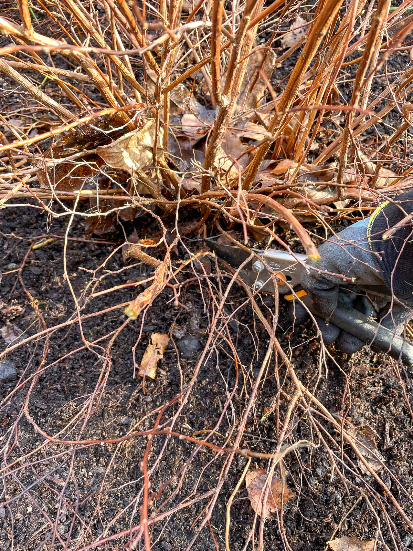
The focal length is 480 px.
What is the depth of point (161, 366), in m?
0.467
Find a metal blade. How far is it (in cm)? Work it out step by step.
Position in the image: (230, 253)
Edges: (203, 240), (249, 263)
Apparent size = sqrt((249 - 203)**2 + (263 - 240)**2) = 51 px
Actual size ~ 5.0 cm
Distance = focal length * actual size / apparent size = 480 * 5.0 / 51 = 47.1 cm
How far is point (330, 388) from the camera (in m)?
0.473
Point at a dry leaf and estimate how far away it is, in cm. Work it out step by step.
Position in the image: (134, 148)
Edges: (105, 162), (163, 134)
Apparent size = sqrt((163 - 105)**2 + (162 - 134)**2) = 64 px
Actual size ~ 5.3 cm
Distance = focal length * actual size / apparent size = 480 * 5.3 / 64 = 39.8 cm
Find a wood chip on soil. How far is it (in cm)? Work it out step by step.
Position in the image: (153, 354)
Edges: (145, 376), (162, 333)
Apparent size = sqrt((162 - 145)**2 + (376 - 333)**2) = 46 px
Actual size ~ 4.5 cm
Distance = focal length * actual size / apparent size = 480 * 4.5 / 46 = 47.0 cm
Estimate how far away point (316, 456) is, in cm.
45.0
